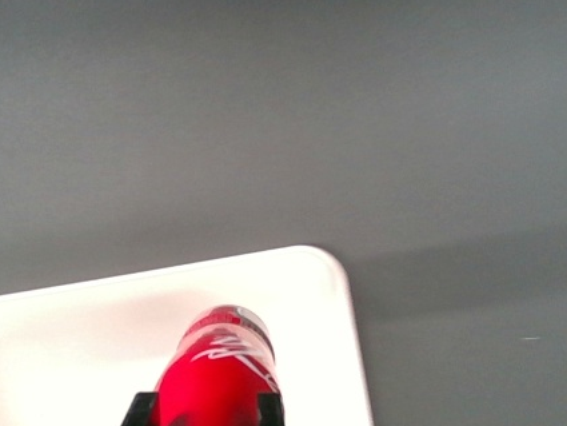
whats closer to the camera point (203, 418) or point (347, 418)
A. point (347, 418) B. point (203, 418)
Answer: B. point (203, 418)
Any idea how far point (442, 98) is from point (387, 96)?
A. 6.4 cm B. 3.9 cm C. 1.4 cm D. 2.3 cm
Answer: B. 3.9 cm
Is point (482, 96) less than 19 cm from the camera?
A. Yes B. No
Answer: B. No
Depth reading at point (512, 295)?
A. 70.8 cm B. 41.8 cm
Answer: B. 41.8 cm
